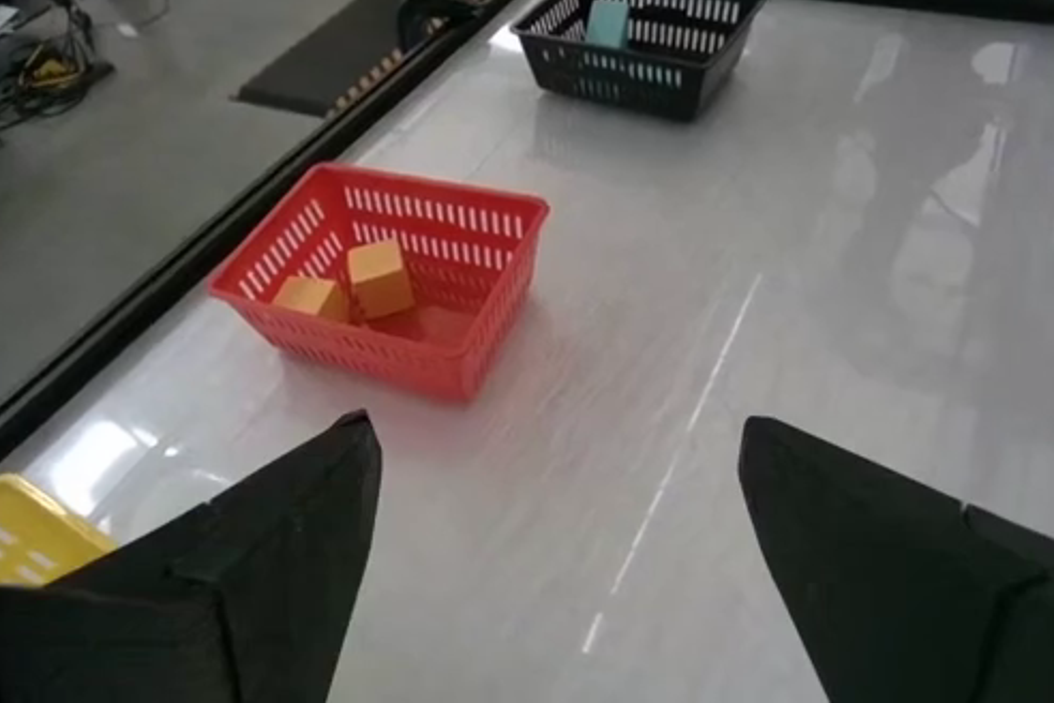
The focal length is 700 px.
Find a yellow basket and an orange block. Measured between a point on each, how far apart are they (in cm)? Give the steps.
Yellow basket: pixel (11, 541), depth ~ 29.4 cm
Orange block: pixel (382, 292), depth ~ 38.9 cm
Offset in the image plane ~ 18.1 cm
Depth offset = 38.9 - 29.4 = 9.5 cm
Straight-line distance = sqrt(offset in the image plane**2 + depth offset**2) = sqrt(18.1**2 + 9.5**2) = 20.4 cm
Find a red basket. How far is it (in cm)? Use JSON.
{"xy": [463, 228], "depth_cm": 38.9}
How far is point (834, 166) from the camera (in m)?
0.44
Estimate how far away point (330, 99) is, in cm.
229.2
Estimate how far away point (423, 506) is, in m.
0.32
